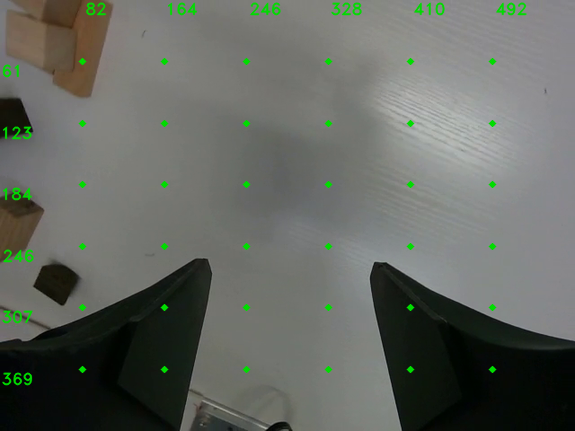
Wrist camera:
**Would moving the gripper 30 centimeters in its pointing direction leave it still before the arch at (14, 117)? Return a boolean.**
false

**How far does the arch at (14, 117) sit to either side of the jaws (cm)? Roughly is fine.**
23 centimeters to the left

